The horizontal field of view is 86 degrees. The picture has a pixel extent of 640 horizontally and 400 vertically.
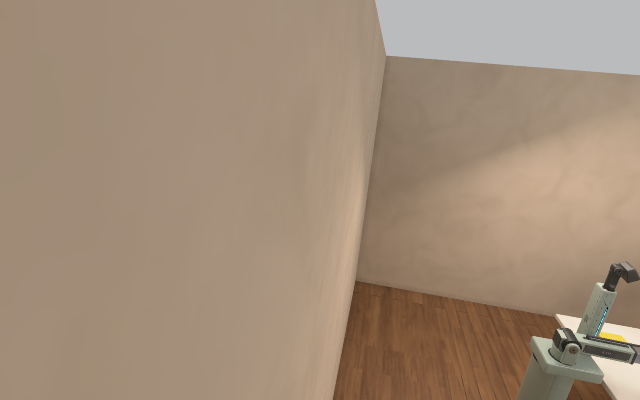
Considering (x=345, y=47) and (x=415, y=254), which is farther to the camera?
(x=415, y=254)

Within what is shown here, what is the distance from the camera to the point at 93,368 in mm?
154

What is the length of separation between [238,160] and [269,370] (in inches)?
13.58

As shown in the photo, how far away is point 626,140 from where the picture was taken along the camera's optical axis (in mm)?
3533

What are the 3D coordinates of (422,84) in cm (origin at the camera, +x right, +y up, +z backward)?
(110.7, 124.8, -374.3)

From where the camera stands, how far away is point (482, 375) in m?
3.271

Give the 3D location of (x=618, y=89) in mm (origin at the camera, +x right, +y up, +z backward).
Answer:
(2940, 1088, -3413)

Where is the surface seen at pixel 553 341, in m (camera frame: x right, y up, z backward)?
(1.590, -0.963, -2.359)

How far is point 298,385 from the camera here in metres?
0.795

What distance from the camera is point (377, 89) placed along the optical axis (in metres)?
2.741

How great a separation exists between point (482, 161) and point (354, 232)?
2237mm

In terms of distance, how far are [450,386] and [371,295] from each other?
142.5 centimetres

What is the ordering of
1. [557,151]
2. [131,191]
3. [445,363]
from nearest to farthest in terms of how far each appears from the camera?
[131,191], [445,363], [557,151]

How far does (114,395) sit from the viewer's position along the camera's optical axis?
0.560 feet

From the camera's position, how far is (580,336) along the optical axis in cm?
228.9

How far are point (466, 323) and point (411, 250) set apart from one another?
3.347 feet

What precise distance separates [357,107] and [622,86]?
364.2 cm

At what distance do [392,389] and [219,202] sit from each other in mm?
3310

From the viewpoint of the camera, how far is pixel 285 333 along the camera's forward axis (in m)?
0.562

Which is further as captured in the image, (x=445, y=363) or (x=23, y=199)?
(x=445, y=363)

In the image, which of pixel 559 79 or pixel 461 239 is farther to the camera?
pixel 461 239

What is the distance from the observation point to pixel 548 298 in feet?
13.780

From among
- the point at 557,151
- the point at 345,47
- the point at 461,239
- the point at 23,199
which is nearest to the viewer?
the point at 23,199
